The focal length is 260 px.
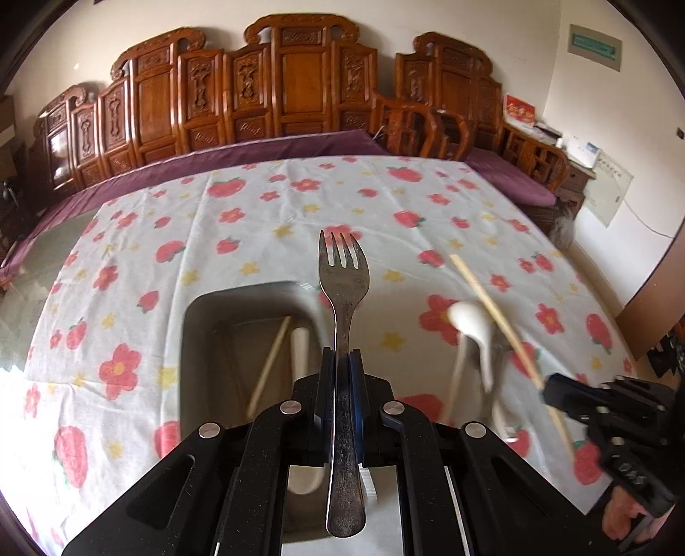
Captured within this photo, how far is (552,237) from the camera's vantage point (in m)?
1.273

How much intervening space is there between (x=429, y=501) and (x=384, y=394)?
0.157 feet

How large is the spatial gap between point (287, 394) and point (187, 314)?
0.113 m

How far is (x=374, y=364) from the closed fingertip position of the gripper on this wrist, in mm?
124

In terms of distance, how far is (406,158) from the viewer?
2.014 feet

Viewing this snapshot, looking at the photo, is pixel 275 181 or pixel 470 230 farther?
pixel 275 181

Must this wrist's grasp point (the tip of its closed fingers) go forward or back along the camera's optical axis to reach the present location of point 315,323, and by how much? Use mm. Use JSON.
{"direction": "forward", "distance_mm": 128}

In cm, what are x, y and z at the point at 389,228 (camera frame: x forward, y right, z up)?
(39.0, 7.3, 9.5)

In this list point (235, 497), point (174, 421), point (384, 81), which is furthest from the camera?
point (384, 81)

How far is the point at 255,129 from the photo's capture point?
0.974 meters

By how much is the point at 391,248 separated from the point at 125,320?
372mm

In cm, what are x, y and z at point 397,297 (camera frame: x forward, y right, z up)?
(30.2, 6.4, -0.7)

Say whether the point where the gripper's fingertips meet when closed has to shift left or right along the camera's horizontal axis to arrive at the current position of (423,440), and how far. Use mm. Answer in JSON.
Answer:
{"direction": "right", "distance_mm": 23}

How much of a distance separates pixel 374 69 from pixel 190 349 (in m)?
1.328

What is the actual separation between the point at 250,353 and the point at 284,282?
78 millimetres

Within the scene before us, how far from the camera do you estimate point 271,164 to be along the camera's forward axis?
53.4 centimetres

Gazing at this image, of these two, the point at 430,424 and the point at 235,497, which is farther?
the point at 430,424

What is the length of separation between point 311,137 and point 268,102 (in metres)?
0.264

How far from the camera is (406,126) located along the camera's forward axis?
78.5cm

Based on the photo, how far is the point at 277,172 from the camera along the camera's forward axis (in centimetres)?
50.5

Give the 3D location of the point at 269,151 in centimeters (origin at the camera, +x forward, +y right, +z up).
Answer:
(88.0, -28.0, 53.6)

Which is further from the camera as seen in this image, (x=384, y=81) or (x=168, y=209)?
(x=384, y=81)

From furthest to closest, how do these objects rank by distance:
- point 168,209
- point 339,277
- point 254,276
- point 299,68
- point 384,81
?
point 384,81 → point 299,68 → point 168,209 → point 254,276 → point 339,277

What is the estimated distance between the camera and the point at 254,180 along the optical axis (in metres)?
0.478

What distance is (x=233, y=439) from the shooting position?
0.069 meters

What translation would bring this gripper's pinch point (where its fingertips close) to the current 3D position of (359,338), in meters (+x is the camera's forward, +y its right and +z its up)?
(0.133, 0.018, -0.013)

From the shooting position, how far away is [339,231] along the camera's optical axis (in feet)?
1.236
